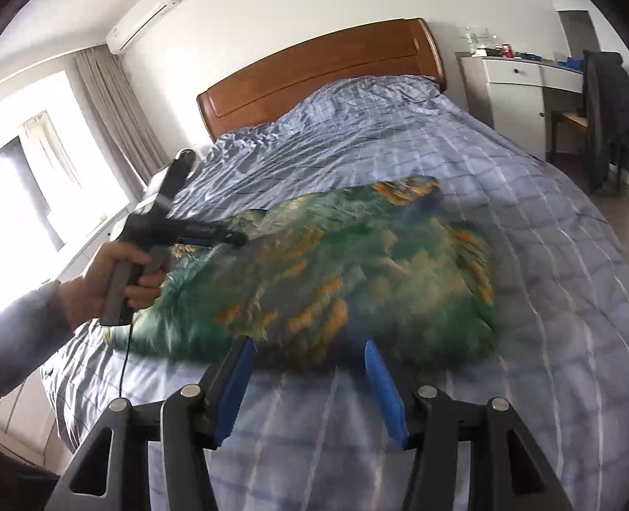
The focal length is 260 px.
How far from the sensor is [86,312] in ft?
0.68

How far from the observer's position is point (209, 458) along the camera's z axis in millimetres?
179

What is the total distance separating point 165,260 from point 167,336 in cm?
9.5

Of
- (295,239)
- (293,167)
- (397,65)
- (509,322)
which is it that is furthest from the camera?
(397,65)

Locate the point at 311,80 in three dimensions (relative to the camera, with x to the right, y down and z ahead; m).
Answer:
(-0.012, -1.201, 1.486)

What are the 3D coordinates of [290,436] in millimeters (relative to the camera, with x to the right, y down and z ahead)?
(-19, 152, 181)

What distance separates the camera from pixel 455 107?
2.869 ft

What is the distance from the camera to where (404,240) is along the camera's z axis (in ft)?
0.79

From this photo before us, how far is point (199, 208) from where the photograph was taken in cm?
80.1

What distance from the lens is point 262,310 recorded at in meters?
0.23

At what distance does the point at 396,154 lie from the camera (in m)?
0.61

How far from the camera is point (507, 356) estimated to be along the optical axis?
164mm

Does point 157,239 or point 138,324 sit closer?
point 157,239

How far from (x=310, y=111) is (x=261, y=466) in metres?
1.56

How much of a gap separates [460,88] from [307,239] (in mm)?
1968

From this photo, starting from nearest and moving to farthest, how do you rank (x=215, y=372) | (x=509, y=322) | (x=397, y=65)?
(x=215, y=372) → (x=509, y=322) → (x=397, y=65)

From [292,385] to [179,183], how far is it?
0.862 ft

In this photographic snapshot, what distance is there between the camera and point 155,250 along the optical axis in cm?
25.6

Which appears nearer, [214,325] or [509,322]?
[509,322]

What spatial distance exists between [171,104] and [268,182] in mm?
1985

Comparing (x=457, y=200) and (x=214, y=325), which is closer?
(x=214, y=325)

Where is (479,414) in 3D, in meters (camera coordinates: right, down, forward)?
(0.057, 0.053, 0.063)

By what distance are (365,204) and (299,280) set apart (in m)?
0.15
